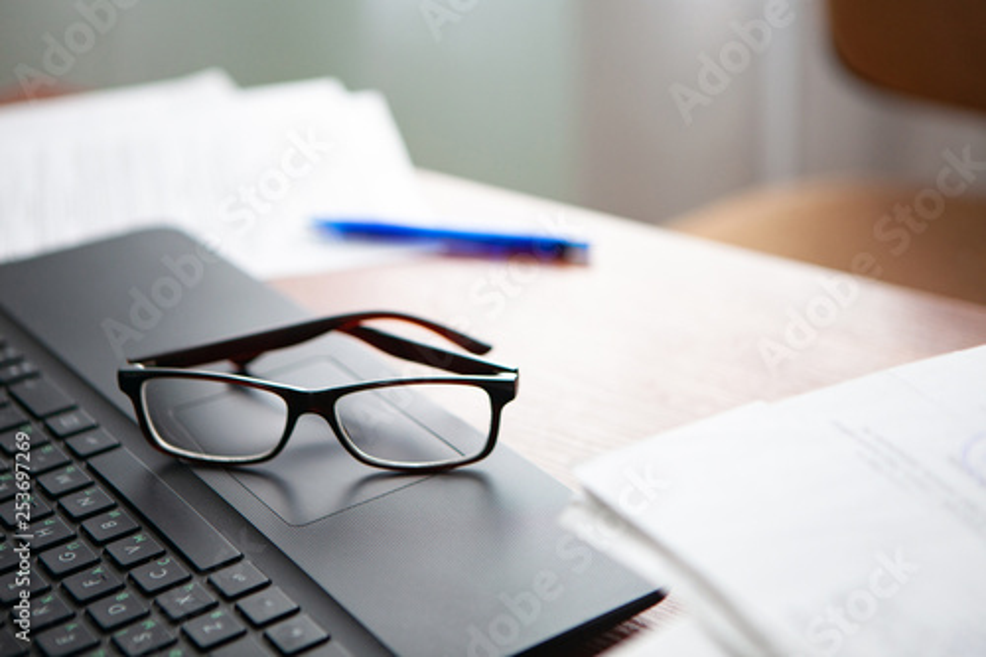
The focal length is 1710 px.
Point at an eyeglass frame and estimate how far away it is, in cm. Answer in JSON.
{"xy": [330, 395], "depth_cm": 58.5}
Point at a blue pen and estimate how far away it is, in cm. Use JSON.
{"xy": [460, 239], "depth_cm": 81.8}
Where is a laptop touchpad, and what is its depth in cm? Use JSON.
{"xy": [304, 454], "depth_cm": 59.1}
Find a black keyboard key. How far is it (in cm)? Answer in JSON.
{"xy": [164, 510], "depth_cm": 55.4}
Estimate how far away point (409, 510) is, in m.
0.553
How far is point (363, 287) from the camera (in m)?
0.781
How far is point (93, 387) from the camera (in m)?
0.641
